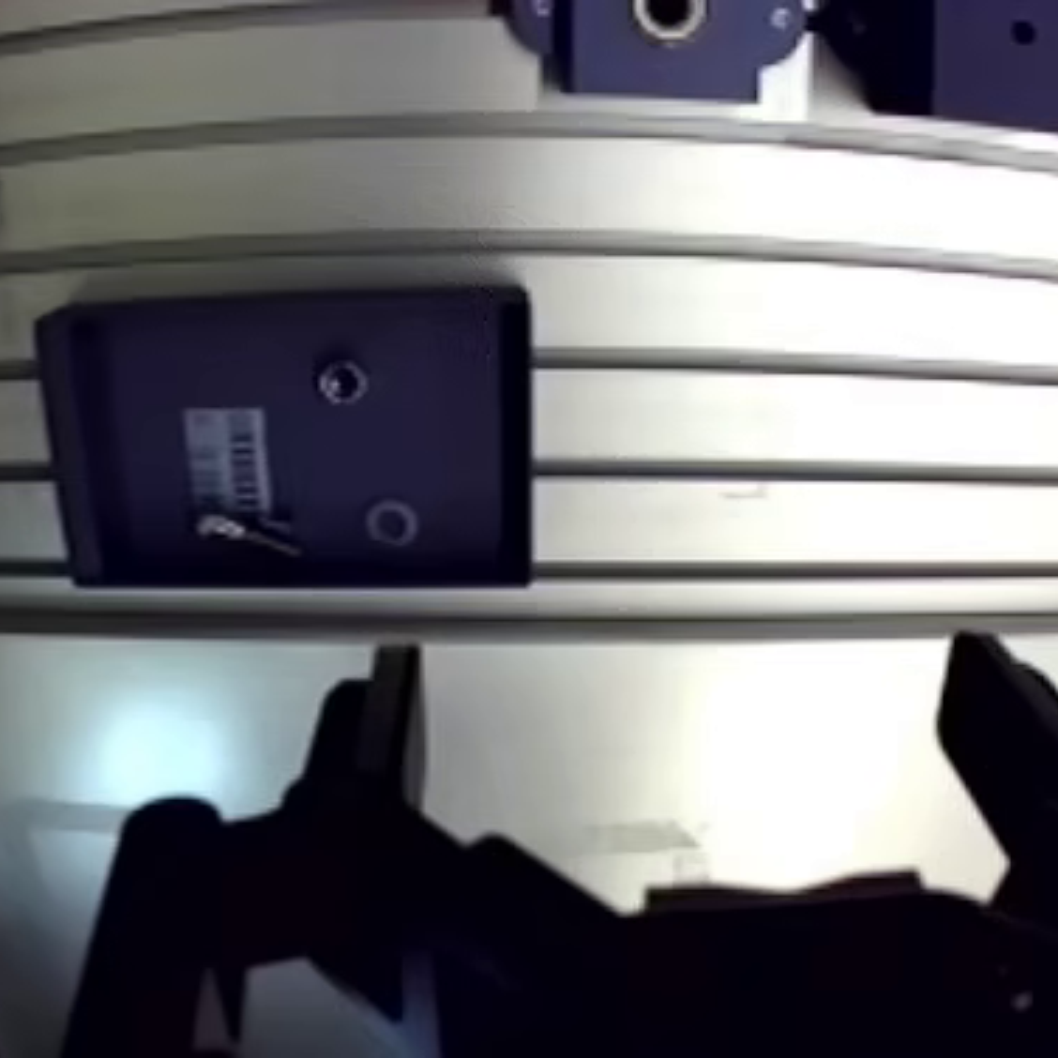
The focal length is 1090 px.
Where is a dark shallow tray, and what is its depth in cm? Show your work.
Position in the image: (128, 423)
Opposite edges: (49, 436), (530, 436)
Size in the image = 530 - 49 = 481 px
Physical size ~ 20.8 cm
Depth = focal length * physical size / size in the image = 1090 * 20.8 / 481 = 47.1 cm
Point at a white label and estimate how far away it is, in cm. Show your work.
Position in the image: (223, 451)
Opposite edges: (223, 409), (231, 513)
Size in the image = sqrt((231 - 223)**2 + (513 - 409)**2) = 104 px
Physical size ~ 4.7 cm
Depth = focal length * physical size / size in the image = 1090 * 4.7 / 104 = 49.3 cm
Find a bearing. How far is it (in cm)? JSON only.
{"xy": [392, 521], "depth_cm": 48.1}
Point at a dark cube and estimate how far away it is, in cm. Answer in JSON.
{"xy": [1011, 57], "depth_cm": 33.7}
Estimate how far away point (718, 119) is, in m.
0.42
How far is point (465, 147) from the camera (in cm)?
42.2
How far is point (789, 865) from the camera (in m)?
0.55
